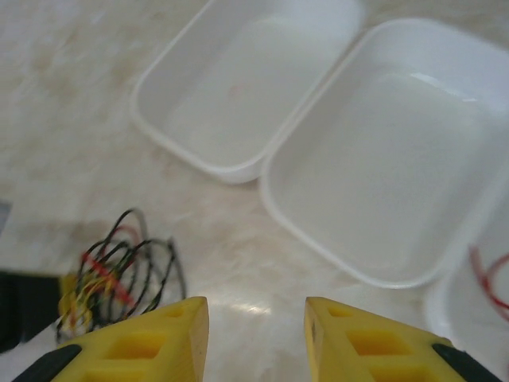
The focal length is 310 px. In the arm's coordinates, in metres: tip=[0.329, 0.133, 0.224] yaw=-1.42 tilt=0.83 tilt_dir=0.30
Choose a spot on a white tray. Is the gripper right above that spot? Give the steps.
White tray: pixel (387, 174)
Going straight down, the gripper lands at: (290, 314)
Gap right in the picture ≈ 0.104 m
Gap up in the picture ≈ 0.132 m
Picture right, in the arm's axes = (cos(yaw), sin(yaw)) = (cos(-1.42), sin(-1.42)) = (0.150, -0.989)
Picture up, in the arm's axes = (-sin(yaw), cos(yaw)) = (0.989, 0.150)
Move = gap right × picture right + gap up × picture up = 0.104 × (0.150, -0.989) + 0.132 × (0.989, 0.150) = (0.146, -0.083) m
Target = tip + move = (0.329, 0.133) + (0.146, -0.083) = (0.475, 0.050) m
Distance to move = √(0.146² + (-0.083)²) = 0.168 m
Lined up (within 0.02 m)? 0.168 ≥ 0.02, so no
